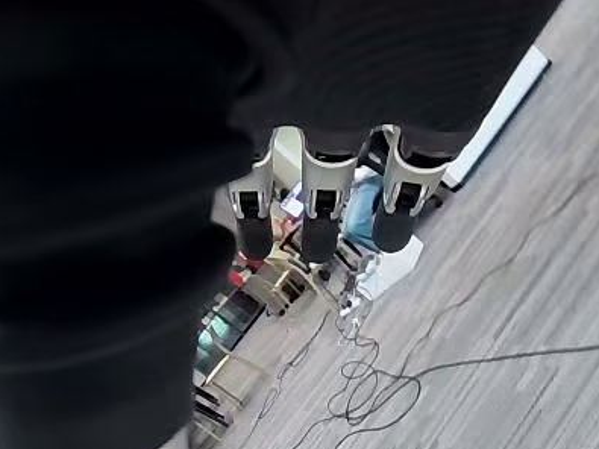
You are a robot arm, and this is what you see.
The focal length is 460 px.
<question>What depth does the camera see the spot at (288, 70) at?</question>
<answer>That's 6.7 cm.</answer>
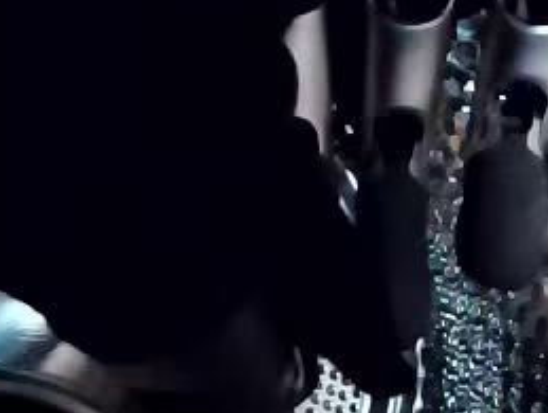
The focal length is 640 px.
<question>What depth does the camera see the spot at (472, 200) at?</question>
<answer>That's 9.0 cm.</answer>
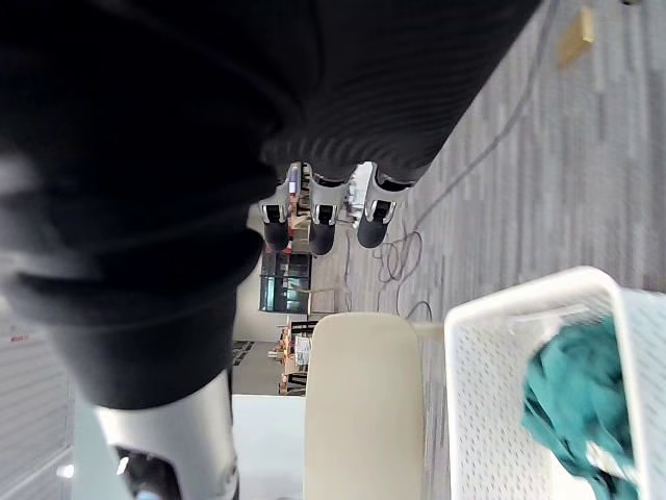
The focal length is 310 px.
<question>What depth does the camera see the spot at (647, 215) at?</question>
<answer>That's 68.3 cm.</answer>
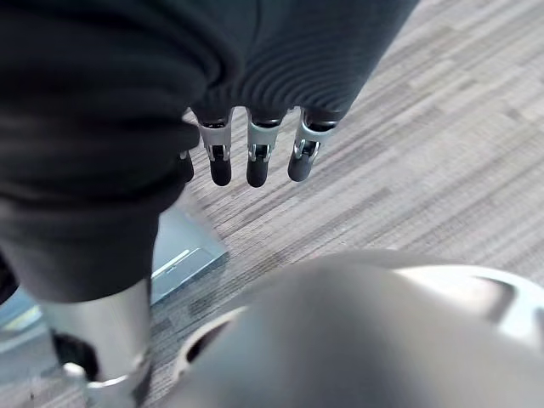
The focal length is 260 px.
<question>What depth does the camera see the spot at (235, 342) at?</question>
<answer>That's 15.4 cm.</answer>
